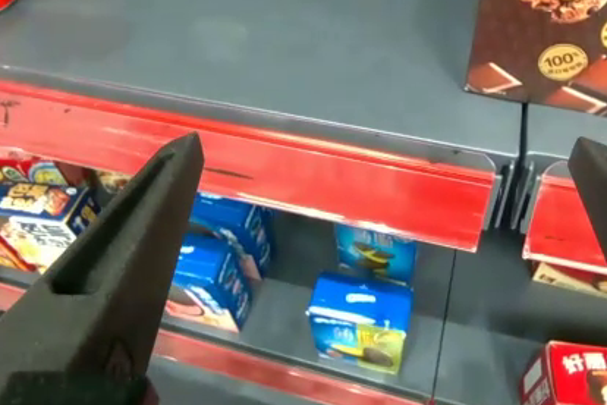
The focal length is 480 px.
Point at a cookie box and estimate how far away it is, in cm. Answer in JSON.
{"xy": [359, 307], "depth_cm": 47.8}
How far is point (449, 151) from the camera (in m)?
0.216
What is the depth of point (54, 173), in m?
0.684
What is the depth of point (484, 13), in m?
0.200
